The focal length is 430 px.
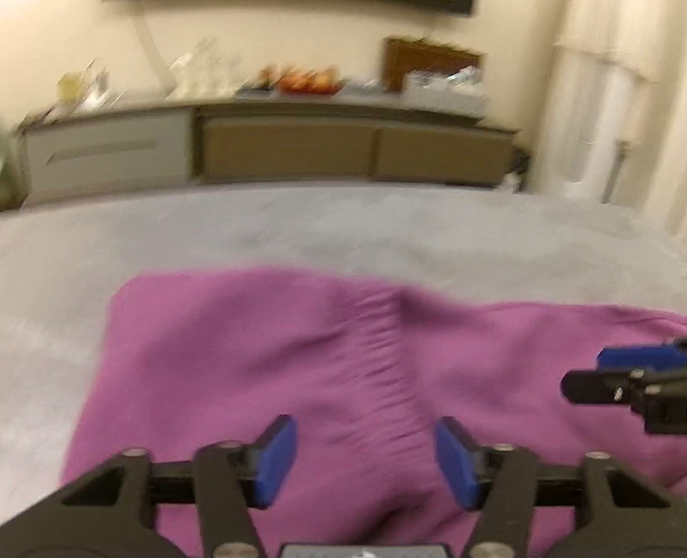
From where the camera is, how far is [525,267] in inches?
16.92

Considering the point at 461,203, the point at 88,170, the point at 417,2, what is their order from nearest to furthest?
the point at 461,203 < the point at 88,170 < the point at 417,2

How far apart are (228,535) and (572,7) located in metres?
2.173

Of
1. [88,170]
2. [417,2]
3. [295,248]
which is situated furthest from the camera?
[417,2]

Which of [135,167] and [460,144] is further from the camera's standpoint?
[460,144]

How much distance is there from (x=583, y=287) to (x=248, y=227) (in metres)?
0.358

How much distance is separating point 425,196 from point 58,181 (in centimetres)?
135.3

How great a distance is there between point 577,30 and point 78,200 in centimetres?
212.3

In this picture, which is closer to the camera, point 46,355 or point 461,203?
point 46,355

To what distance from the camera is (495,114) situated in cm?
197.5

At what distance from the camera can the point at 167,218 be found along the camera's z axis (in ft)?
1.477

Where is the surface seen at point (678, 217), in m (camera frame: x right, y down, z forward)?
(1.514, -0.335, 1.528)

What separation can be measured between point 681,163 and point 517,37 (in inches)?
38.56

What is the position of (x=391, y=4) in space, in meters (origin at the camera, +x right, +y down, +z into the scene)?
(0.188, -1.197, 1.594)

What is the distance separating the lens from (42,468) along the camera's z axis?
0.183m

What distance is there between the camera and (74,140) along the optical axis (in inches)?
48.18

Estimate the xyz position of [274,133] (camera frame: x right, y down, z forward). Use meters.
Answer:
(-0.232, -0.494, 1.392)

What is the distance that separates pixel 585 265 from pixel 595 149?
5.199ft

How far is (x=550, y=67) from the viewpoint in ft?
6.172

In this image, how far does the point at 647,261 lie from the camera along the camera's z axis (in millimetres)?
499

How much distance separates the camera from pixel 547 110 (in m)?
1.793

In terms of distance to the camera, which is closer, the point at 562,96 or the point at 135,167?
the point at 135,167

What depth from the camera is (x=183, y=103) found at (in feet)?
4.206
